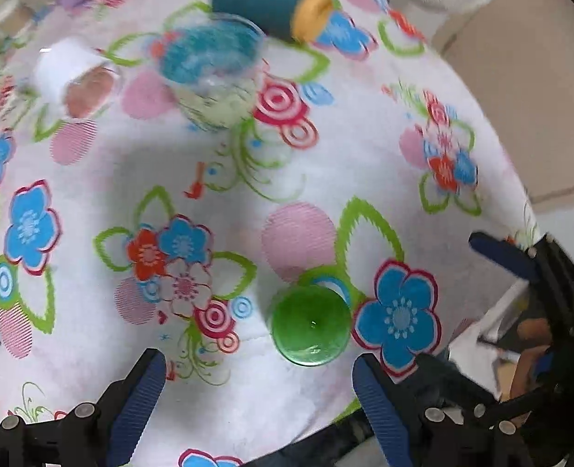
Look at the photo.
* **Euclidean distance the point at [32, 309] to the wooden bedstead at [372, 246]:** can't see any wooden bedstead
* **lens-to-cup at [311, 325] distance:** 159 millimeters
